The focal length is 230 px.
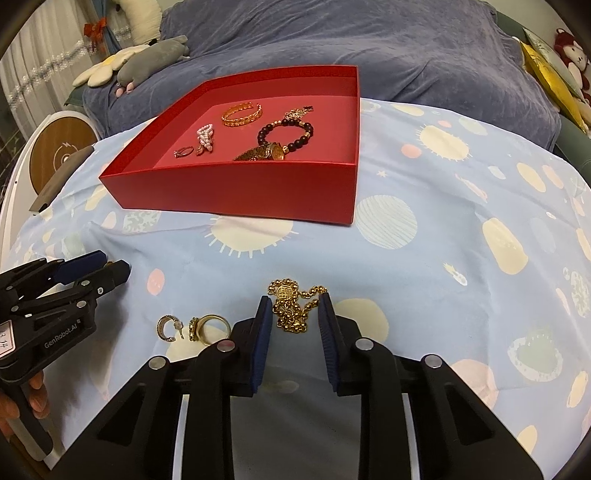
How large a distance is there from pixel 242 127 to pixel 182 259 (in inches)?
7.27

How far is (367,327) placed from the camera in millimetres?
115

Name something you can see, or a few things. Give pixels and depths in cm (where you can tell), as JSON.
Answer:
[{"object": "red box", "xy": [233, 193], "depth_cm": 14.8}, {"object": "red clover ring", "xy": [206, 328]}, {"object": "gold chain necklace", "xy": [294, 306]}]

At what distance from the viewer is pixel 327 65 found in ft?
0.80

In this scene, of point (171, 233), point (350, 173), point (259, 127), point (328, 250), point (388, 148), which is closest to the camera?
point (350, 173)

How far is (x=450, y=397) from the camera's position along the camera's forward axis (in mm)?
48

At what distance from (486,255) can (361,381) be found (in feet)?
0.43

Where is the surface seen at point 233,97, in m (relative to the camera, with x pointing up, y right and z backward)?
(0.226, -0.098, -0.308)

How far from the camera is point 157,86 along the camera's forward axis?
67.4 cm

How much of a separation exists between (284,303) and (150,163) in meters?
0.24

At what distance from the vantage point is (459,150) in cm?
19.7

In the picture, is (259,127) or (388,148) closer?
(388,148)

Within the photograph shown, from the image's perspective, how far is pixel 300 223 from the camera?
0.16 meters

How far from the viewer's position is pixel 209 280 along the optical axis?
0.461 feet

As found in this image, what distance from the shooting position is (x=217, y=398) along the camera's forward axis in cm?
5.2

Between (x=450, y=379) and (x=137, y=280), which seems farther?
(x=137, y=280)

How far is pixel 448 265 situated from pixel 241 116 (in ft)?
0.96

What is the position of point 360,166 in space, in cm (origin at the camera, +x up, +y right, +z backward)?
(6.4, 5.6, -18.8)
